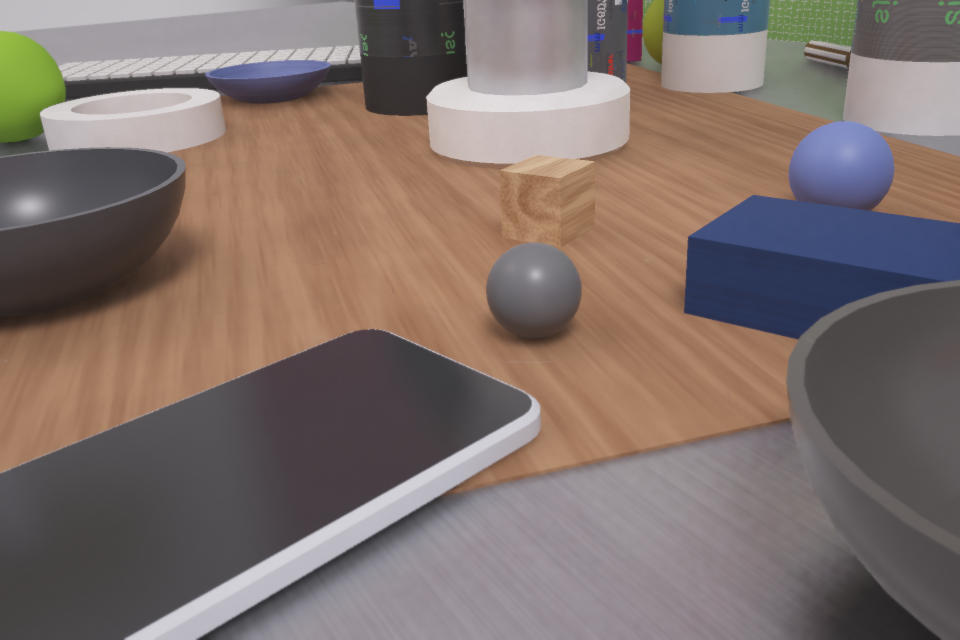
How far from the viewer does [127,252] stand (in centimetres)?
29.8

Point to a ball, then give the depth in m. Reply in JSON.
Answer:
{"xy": [842, 166], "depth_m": 0.333}

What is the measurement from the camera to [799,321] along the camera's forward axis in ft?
0.845

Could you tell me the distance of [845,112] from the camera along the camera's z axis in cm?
53.0

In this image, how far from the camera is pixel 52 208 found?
366mm

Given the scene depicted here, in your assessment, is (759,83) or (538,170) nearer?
(538,170)

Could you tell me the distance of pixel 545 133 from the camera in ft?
1.470

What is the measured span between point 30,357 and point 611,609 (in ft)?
0.678

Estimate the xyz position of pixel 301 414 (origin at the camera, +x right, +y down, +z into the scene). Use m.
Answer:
(-0.045, 0.024, 0.217)

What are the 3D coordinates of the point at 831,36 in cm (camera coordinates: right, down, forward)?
(37.0, -29.8, 90.9)

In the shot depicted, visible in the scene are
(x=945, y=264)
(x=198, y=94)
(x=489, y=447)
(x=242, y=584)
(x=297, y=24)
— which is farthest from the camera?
(x=297, y=24)

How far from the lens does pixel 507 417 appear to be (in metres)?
0.211

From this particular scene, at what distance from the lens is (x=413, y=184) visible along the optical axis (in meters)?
0.442

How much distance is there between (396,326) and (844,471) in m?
0.174

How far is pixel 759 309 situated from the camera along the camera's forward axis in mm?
264

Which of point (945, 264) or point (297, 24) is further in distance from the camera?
point (297, 24)

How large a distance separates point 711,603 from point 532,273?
0.115 metres

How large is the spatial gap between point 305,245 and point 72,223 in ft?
0.344
